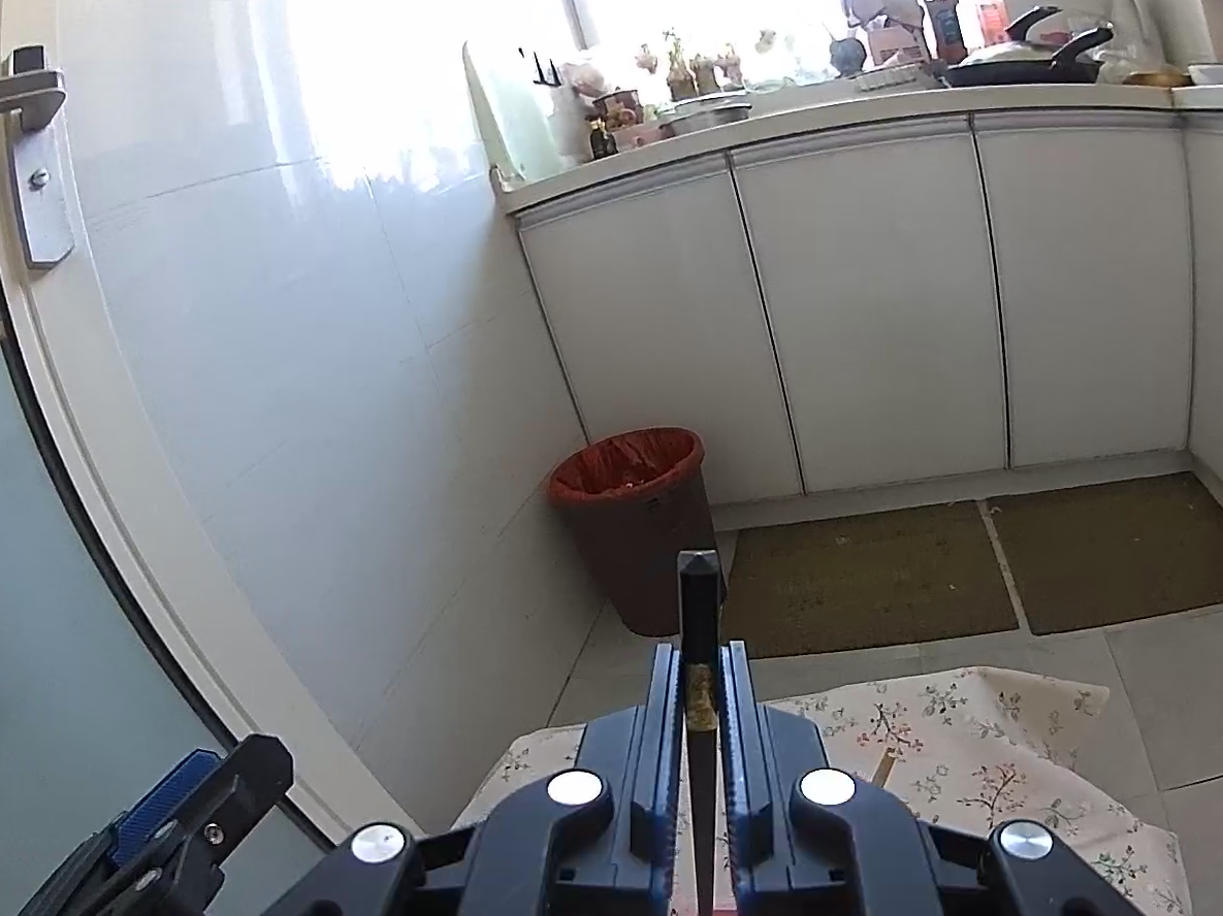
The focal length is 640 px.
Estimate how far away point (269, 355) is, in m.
0.537
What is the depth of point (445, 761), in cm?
73.1
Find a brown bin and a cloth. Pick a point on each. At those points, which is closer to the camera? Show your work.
Brown bin: at (629, 495), depth ~ 94.6 cm
Cloth: at (984, 742), depth ~ 44.6 cm
Comparison: 44.6 < 94.6
Answer: cloth
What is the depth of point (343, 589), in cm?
61.7
